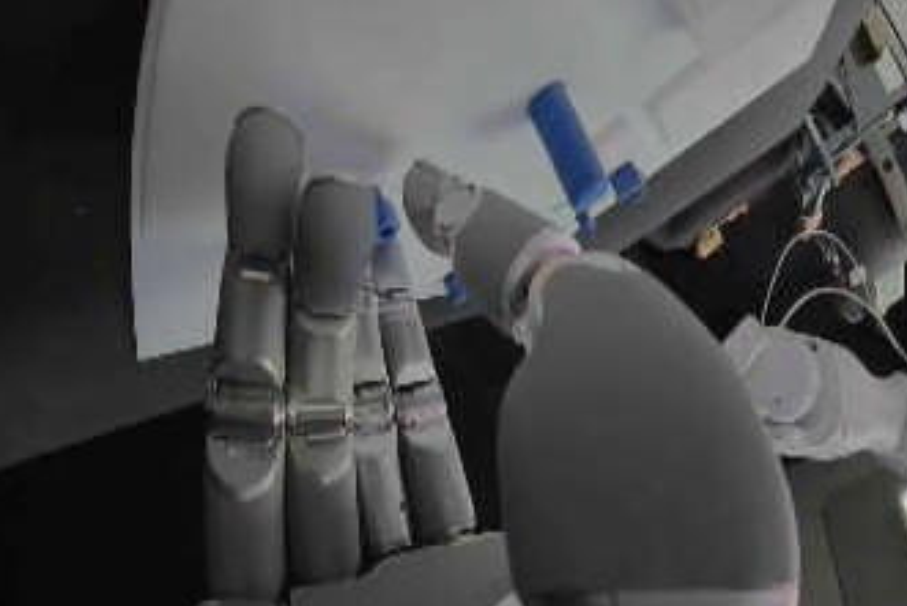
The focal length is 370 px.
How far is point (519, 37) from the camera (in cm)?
10.6
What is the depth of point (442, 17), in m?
0.087
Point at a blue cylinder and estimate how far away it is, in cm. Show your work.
Pixel: (571, 154)
Opposite edges: (542, 88), (594, 203)
Size in the image = √((594 − 542)² + (203 − 88)²) = 126 px
True size ≈ 4.1 cm
Depth = focal length × true size ÷ size in the image = 370 × 4.1 ÷ 126 = 12.0 cm
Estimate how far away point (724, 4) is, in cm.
12.5
